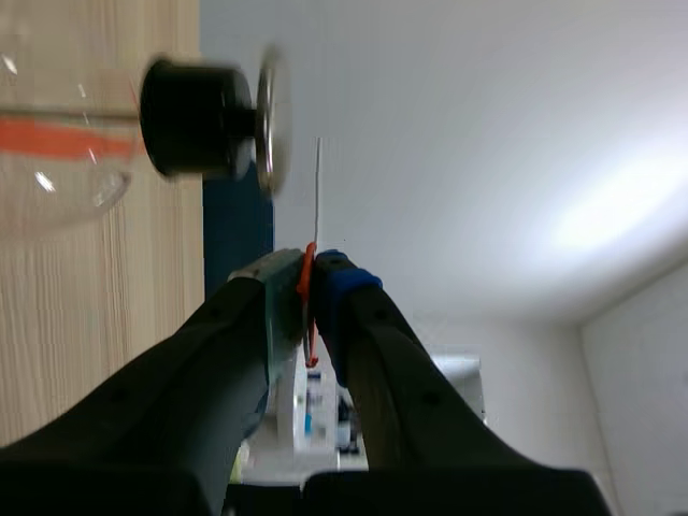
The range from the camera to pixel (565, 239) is 2.0 m.
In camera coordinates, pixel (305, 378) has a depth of 2.8 m.
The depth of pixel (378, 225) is 1.9 m.
